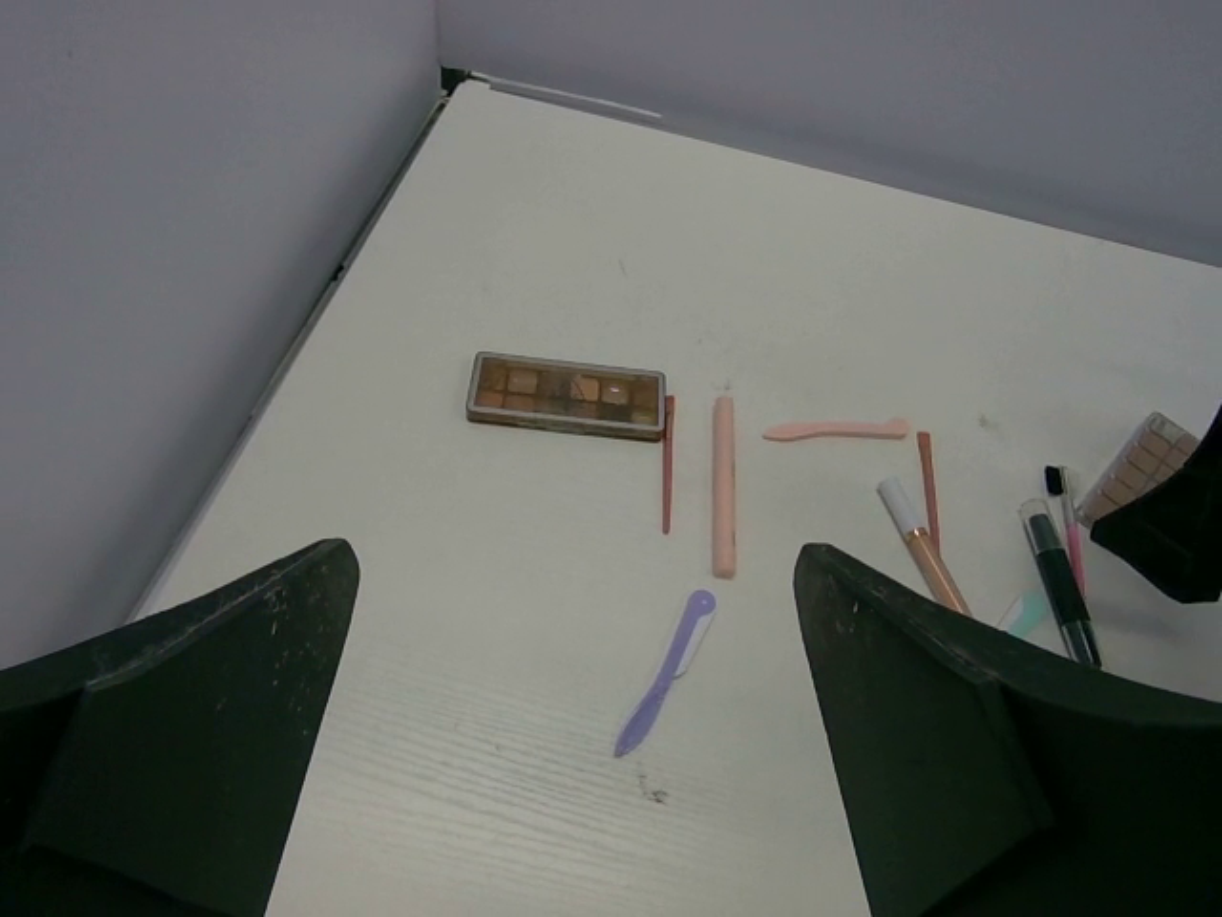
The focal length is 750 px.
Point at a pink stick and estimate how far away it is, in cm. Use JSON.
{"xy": [724, 484], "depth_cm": 47.5}
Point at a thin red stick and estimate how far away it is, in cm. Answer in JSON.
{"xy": [667, 490], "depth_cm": 47.1}
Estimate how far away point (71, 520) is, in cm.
37.1
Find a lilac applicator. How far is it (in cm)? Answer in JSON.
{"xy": [667, 673], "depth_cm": 40.9}
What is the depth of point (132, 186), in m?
0.35
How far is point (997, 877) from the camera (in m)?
0.08
